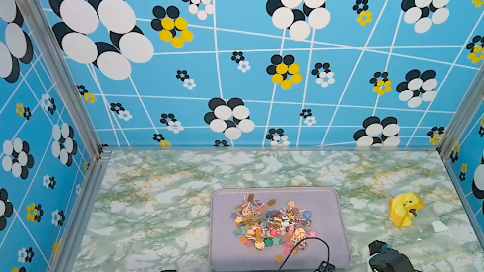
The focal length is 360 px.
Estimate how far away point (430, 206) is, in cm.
107.5
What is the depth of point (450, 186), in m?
1.13
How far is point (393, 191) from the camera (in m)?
1.12
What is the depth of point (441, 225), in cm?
95.5
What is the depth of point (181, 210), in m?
1.07
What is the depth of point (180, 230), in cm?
103.0
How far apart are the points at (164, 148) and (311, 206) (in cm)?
55.6
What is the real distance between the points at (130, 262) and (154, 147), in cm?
44.2
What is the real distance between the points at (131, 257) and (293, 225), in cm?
44.9
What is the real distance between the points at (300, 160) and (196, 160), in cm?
34.4
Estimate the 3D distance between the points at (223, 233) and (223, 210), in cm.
7.6
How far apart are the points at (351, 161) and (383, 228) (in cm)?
26.2
